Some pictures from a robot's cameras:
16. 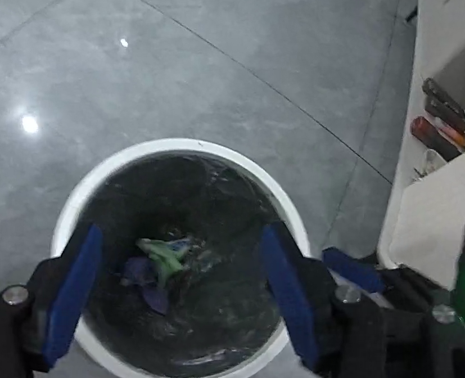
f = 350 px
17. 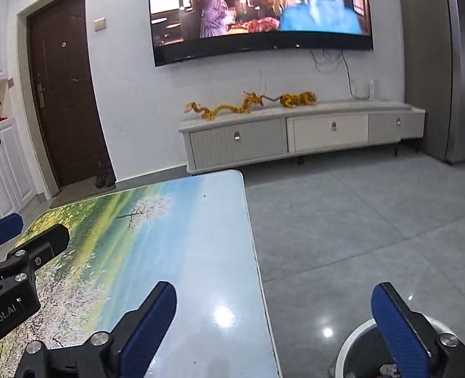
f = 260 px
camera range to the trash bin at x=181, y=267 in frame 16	48.6 cm
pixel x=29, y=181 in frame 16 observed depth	51.1 cm
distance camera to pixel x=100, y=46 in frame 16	64.5 cm
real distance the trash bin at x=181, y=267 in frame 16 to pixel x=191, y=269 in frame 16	1.8 cm
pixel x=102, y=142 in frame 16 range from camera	58.3 cm
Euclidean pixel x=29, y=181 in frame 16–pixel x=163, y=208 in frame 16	25.1 cm
